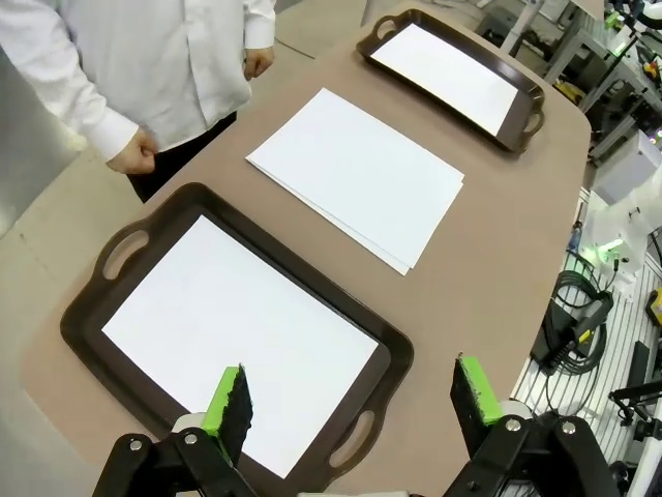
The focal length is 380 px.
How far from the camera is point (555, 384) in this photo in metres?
0.641

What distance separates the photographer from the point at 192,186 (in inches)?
19.41

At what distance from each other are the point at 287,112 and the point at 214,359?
0.411m

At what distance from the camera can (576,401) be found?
637 mm

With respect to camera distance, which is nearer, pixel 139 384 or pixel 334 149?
pixel 139 384

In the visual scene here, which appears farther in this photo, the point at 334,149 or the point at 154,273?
the point at 334,149

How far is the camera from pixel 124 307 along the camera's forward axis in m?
0.439

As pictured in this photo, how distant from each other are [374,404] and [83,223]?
147.2 centimetres

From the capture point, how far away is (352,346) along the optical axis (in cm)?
47.2

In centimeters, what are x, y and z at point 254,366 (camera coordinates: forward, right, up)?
(44.2, -9.1, -14.1)

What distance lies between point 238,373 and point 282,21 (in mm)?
2434

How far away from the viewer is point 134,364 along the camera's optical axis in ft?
1.360

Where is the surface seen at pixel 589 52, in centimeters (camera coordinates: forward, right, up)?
(198.7, 191.5, 146.3)

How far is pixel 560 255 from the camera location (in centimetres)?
59.2

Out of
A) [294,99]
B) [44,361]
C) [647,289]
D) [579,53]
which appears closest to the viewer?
[44,361]

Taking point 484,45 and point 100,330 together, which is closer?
point 100,330

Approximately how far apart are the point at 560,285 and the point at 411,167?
0.455 meters

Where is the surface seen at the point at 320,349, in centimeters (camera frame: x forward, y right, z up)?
(46.4, -1.1, -12.4)

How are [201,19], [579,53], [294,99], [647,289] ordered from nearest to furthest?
[201,19] → [294,99] → [647,289] → [579,53]

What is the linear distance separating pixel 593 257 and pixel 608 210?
0.126m

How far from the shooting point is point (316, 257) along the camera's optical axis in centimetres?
51.3

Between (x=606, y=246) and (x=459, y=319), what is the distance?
1.827ft

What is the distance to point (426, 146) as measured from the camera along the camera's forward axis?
0.624 m
